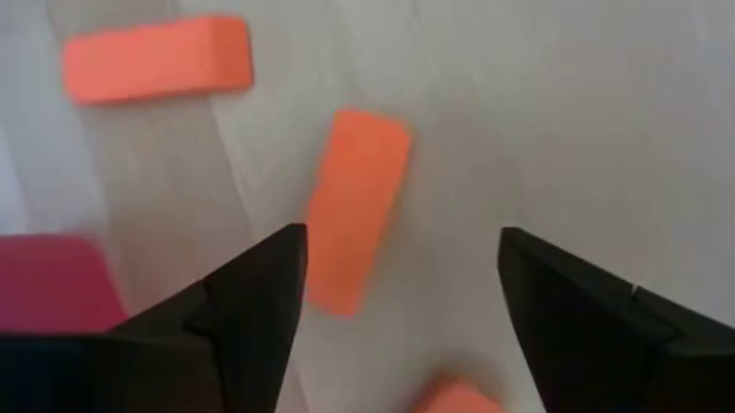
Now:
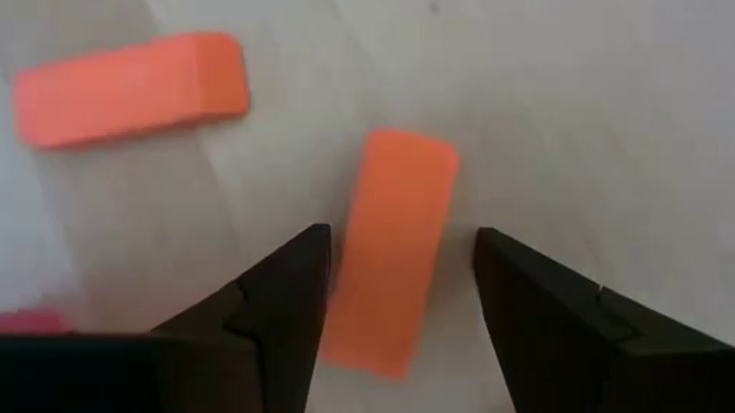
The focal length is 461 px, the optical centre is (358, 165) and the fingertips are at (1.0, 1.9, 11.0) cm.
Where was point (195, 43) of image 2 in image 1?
[210, 24]
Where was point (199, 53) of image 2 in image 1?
[213, 33]
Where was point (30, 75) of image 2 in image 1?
[77, 41]
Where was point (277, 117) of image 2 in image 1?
[274, 90]
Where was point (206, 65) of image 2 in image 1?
[218, 44]
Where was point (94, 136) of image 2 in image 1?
[124, 96]
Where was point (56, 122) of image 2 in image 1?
[95, 82]
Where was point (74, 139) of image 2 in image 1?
[109, 97]
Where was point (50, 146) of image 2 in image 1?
[89, 101]
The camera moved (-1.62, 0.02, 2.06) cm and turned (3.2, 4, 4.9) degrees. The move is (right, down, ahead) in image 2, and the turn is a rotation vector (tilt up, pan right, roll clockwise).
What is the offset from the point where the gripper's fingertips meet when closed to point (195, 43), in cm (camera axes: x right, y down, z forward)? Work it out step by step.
Same point in image 1: (210, 24)
Lens distortion: small
Without the rotation = (210, 24) rotated by (-3.2, -4, -4.9) degrees = (165, 63)
Parallax in x = 165 - 195 = -30 px
Pixels from centre = 165 - 358 = -193 px
Depth = (focal length * move right - pixels from centre * move ahead) / parallax = (461 * (-1.62) - (-193) * 2.06) / (-30) = (-746.82 - (-397.58)) / (-30) = -349.24 / (-30) = 11.6 cm
Right of the camera = (x - centre x) * depth / focal length = (195 - 358) * 11.6 / 461 = -4.1 cm
Down from the camera = (y - centre y) * depth / focal length = (43 - 165) * 11.6 / 461 = -3.1 cm
From the fingertips = (right, down, depth) - fingertips = (-4.1, -3.1, 11.6) - (1.0, 1.9, 11.0) = (-5.1, -5.0, 0.6) cm
Between the fingers? no
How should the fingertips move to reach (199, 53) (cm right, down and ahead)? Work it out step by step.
Same point in image 1: (213, 33)
Lens distortion: small
Without the rotation = (213, 33) rotated by (-3.2, -4, -4.9) degrees = (169, 72)
Parallax in x = 169 - 199 = -30 px
Pixels from centre = 169 - 358 = -189 px
Depth = (focal length * move right - pixels from centre * move ahead) / parallax = (461 * (-1.62) - (-189) * 2.06) / (-30) = (-746.82 - (-389.34)) / (-30) = -357.48 / (-30) = 11.9 cm
Right of the camera = (x - centre x) * depth / focal length = (199 - 358) * 11.9 / 461 = -4.1 cm
Down from the camera = (y - centre y) * depth / focal length = (53 - 165) * 11.9 / 461 = -2.9 cm
From the fingertips = (right, down, depth) - fingertips = (-4.1, -2.9, 11.9) - (1.0, 1.9, 11.0) = (-5.1, -4.8, 0.9) cm
Between the fingers? no
